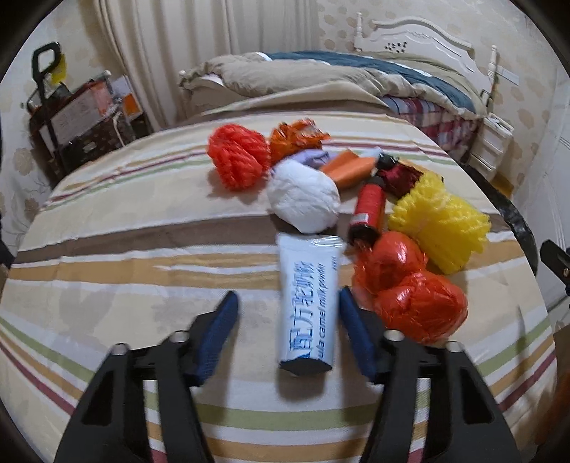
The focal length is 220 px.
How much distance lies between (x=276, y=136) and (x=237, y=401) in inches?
8.87

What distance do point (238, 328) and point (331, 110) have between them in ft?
1.143

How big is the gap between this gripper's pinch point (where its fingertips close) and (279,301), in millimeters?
6

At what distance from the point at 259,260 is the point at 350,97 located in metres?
0.342

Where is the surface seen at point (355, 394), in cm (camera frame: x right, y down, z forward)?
(3.6, 8.1, 9.0)

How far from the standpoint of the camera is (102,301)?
124 mm

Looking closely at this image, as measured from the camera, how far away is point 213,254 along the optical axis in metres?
0.149

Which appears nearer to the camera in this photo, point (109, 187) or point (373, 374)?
point (373, 374)

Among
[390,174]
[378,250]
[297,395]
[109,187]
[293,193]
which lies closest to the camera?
[297,395]

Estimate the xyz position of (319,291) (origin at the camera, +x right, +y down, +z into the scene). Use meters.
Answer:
(0.017, 0.026, 0.108)

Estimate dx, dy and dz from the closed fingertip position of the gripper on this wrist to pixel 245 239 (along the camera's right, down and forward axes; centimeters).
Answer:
(-2.9, -3.5, 2.6)

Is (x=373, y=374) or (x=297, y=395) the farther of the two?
(x=297, y=395)

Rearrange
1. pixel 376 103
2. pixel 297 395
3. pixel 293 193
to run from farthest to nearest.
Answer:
pixel 376 103, pixel 293 193, pixel 297 395

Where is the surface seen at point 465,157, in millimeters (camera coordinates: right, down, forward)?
(1500, -690, 1273)

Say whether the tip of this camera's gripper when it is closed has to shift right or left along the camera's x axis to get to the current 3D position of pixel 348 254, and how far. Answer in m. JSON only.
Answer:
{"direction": "right", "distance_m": 0.043}

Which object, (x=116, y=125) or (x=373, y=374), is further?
(x=116, y=125)

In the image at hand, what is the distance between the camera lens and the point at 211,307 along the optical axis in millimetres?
125

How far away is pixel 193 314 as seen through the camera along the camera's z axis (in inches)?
4.78

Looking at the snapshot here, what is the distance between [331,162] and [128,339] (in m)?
0.214

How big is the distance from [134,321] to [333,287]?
13.3 cm

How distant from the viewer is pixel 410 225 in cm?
12.9

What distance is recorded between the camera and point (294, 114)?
0.307 metres

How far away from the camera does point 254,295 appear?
0.425 feet

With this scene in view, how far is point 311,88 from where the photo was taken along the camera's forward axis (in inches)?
12.22

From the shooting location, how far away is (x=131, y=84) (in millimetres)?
1006

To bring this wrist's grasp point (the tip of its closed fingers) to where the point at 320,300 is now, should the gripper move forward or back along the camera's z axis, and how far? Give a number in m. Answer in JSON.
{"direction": "back", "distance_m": 0.027}
